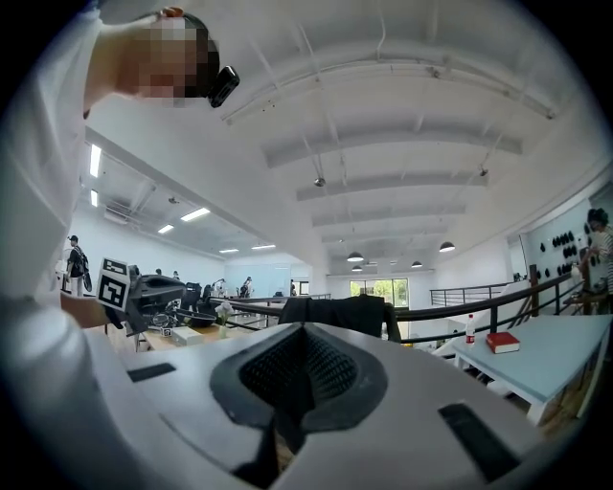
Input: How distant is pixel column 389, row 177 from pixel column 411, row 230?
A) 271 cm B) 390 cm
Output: A
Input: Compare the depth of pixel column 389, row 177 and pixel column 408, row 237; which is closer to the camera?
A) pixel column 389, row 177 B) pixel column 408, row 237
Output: A
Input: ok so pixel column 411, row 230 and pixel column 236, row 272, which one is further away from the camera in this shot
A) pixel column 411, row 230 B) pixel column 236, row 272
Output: B
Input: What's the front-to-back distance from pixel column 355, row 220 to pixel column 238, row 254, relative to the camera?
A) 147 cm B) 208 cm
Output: A
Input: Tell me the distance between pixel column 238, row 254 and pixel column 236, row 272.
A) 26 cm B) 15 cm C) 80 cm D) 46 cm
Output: C
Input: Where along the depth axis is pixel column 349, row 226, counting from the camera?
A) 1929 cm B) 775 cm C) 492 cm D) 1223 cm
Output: C
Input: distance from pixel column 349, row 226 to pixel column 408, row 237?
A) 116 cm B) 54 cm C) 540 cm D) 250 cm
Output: D
